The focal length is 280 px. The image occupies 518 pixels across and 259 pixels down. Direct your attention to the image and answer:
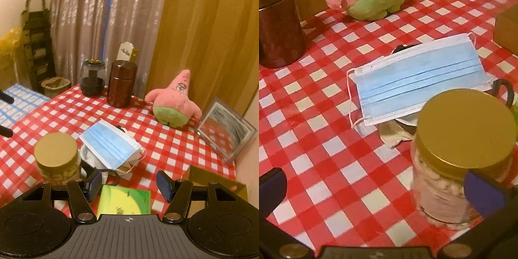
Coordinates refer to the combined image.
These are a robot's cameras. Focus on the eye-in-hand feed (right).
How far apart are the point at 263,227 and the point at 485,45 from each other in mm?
524

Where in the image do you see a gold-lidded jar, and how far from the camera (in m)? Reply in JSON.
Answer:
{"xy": [462, 158], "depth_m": 0.215}

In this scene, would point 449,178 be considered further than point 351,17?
No

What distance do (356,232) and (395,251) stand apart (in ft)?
0.882

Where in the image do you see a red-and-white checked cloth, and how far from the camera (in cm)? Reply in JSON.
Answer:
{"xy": [316, 128], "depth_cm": 41.9}

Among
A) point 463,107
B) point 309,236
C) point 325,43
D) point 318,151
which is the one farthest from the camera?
point 325,43

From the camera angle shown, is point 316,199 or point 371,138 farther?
point 371,138

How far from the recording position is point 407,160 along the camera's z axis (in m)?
0.373

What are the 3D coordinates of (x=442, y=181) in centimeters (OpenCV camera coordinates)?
(4.7, 4.5, 23.4)

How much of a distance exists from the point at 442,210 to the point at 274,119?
307 mm

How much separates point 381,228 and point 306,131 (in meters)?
0.193

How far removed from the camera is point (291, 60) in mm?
525

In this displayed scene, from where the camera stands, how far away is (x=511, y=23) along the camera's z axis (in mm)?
436

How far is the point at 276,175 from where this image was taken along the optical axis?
0.120 metres

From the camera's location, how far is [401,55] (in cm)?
37.1

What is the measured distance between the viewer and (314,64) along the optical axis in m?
0.519

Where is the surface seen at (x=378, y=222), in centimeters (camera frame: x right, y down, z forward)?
(-1.1, 11.1, 32.1)

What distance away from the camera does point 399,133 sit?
392 mm

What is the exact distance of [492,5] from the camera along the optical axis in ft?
1.956

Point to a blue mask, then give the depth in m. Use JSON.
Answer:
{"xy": [420, 80], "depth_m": 0.354}
